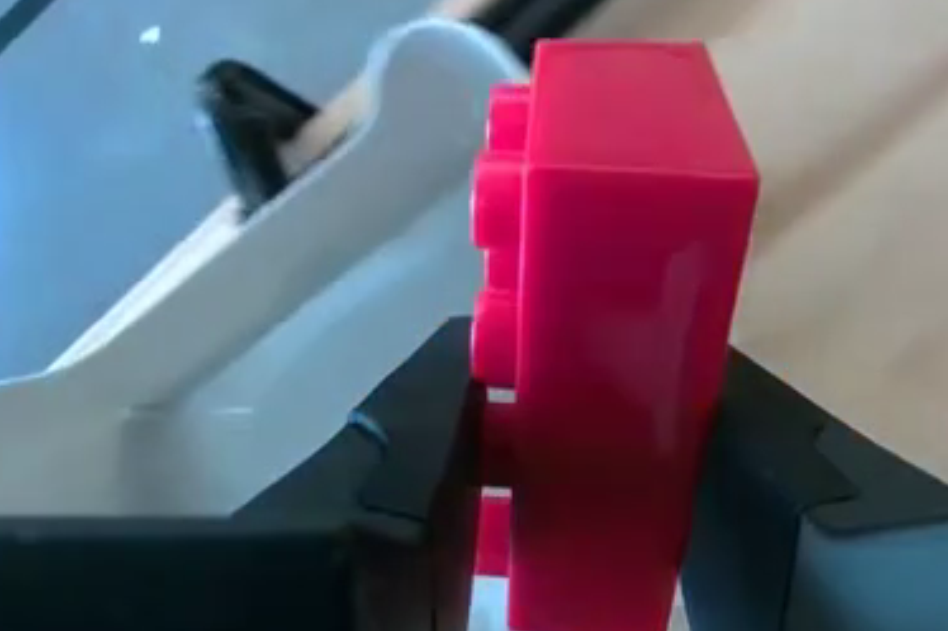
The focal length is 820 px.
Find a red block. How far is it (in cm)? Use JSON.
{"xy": [617, 186], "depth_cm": 6.9}
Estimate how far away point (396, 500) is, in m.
0.061
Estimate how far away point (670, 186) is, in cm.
6.9
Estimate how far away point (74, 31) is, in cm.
161.0
